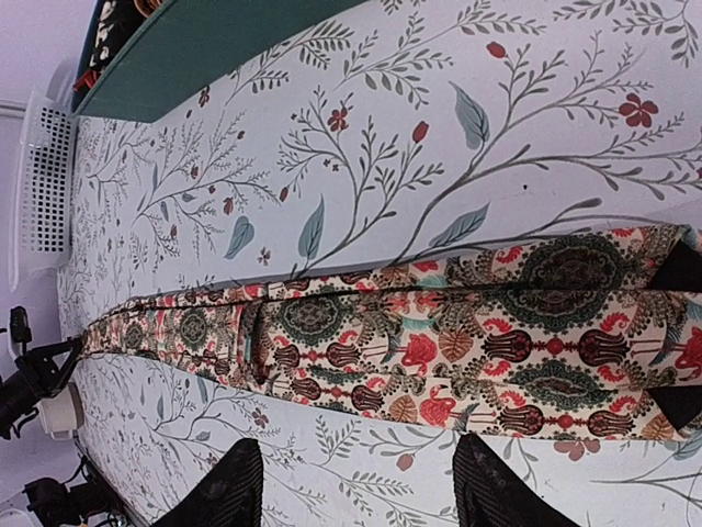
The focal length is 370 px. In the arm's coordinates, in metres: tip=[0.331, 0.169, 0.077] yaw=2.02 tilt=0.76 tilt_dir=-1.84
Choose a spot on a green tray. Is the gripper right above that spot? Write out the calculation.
Green tray: pixel (193, 41)
Where the gripper would land: (443, 392)
Offset right in the image: about -0.122 m
Offset up in the image: about 0.187 m
Image right, in the arm's axes = (cos(yaw), sin(yaw)) = (cos(2.02), sin(2.02)) = (-0.434, 0.901)
Image up, in the arm's axes = (-sin(yaw), cos(yaw)) = (-0.901, -0.434)
Move = offset right * image right + offset up * image up = -0.122 * (-0.434, 0.901) + 0.187 * (-0.901, -0.434) = (-0.116, -0.191) m
Goal = tip + move = (0.331, 0.169) + (-0.116, -0.191) = (0.215, -0.022) m
Length of the move = sqrt((-0.116)^2 + (-0.191)^2) = 0.223 m
Lined up (within 0.02 m)? 0.223 >= 0.02, so no
